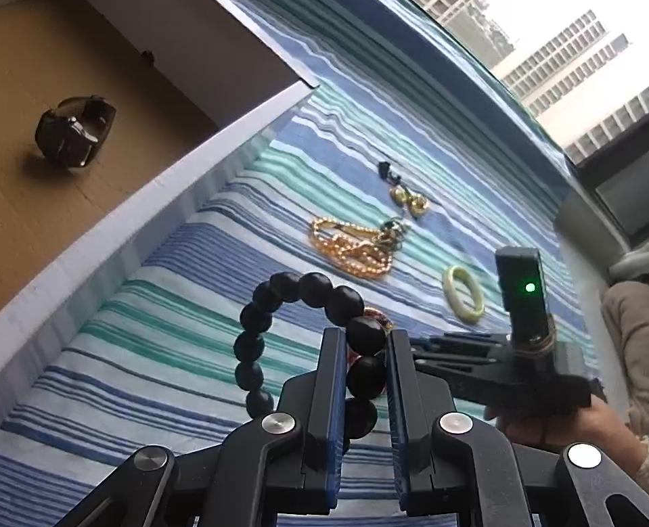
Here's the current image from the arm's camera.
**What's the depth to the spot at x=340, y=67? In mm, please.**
Around 641 millimeters.

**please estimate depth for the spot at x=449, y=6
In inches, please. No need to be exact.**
Estimated at 32 inches.

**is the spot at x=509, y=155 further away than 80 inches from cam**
No.

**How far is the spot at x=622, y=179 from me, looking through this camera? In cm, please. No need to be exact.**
Depth: 114 centimeters.

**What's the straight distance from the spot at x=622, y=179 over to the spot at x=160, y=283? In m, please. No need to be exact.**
roughly 1.44 meters

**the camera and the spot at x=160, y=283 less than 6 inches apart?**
No.

